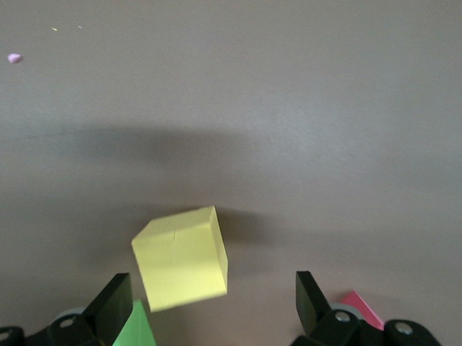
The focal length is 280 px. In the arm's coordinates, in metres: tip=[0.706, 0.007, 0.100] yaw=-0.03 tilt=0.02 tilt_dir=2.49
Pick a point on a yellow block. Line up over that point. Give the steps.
Yellow block: at (180, 254)
Going straight down, the gripper lands at: (220, 238)
Gap right in the image: about -0.030 m
Gap up in the image: about -0.007 m
Image right, in the arm's axes = (cos(yaw), sin(yaw)) = (cos(-0.03), sin(-0.03)) = (1.000, -0.030)
Image up, in the arm's axes = (-sin(yaw), cos(yaw)) = (0.030, 1.000)
Move = gap right * image right + gap up * image up = -0.030 * (1.000, -0.030) + (-0.007) * (0.030, 1.000) = (-0.030, -0.006) m
Target = tip + move = (0.706, 0.007) + (-0.030, -0.006) = (0.676, 0.001) m
Length of the move = sqrt((-0.030)^2 + (-0.006)^2) = 0.031 m
Lined up already (within 0.02 m)? 0.031 >= 0.02, so no
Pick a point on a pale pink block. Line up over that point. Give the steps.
Pale pink block: at (354, 299)
Going straight down, the gripper lands at: (220, 238)
Gap right in the image: about 0.127 m
Gap up in the image: about -0.074 m
Image right, in the arm's axes = (cos(yaw), sin(yaw)) = (cos(-0.03), sin(-0.03)) = (1.000, -0.030)
Image up, in the arm's axes = (-sin(yaw), cos(yaw)) = (0.030, 1.000)
Move = gap right * image right + gap up * image up = 0.127 * (1.000, -0.030) + (-0.074) * (0.030, 1.000) = (0.125, -0.078) m
Target = tip + move = (0.706, 0.007) + (0.125, -0.078) = (0.831, -0.071) m
Length of the move = sqrt(0.125^2 + (-0.078)^2) = 0.147 m
Lined up already (within 0.02 m)? 0.147 >= 0.02, so no
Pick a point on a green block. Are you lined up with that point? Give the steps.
Green block: at (135, 333)
Going straight down, the gripper lands at: (220, 238)
Gap right in the image: about -0.082 m
Gap up in the image: about -0.099 m
Image right, in the arm's axes = (cos(yaw), sin(yaw)) = (cos(-0.03), sin(-0.03)) = (1.000, -0.030)
Image up, in the arm's axes = (-sin(yaw), cos(yaw)) = (0.030, 1.000)
Move = gap right * image right + gap up * image up = -0.082 * (1.000, -0.030) + (-0.099) * (0.030, 1.000) = (-0.085, -0.097) m
Target = tip + move = (0.706, 0.007) + (-0.085, -0.097) = (0.621, -0.090) m
Length of the move = sqrt((-0.085)^2 + (-0.097)^2) = 0.129 m
Lined up (within 0.02 m)? 0.129 >= 0.02, so no
